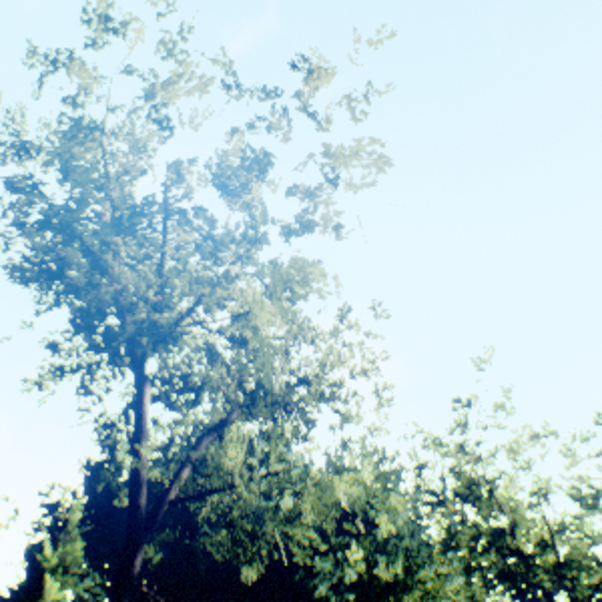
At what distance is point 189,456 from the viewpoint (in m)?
20.7

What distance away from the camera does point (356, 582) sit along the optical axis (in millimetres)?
61285

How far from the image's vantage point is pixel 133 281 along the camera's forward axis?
59.5 ft

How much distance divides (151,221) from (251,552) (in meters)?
10.1

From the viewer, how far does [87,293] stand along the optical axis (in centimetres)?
2024

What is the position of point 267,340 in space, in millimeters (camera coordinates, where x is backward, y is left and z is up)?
(-22238, 1126, -1156)

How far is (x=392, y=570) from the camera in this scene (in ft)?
198

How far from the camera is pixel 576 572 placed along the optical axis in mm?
38119

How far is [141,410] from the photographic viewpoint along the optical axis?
1982 centimetres

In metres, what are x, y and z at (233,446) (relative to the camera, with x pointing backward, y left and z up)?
(-21.54, 2.16, -4.46)

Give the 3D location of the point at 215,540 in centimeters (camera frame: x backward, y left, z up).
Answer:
(-2004, 249, -678)

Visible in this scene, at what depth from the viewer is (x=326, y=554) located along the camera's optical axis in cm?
6373

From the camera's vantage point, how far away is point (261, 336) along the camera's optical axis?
799 inches
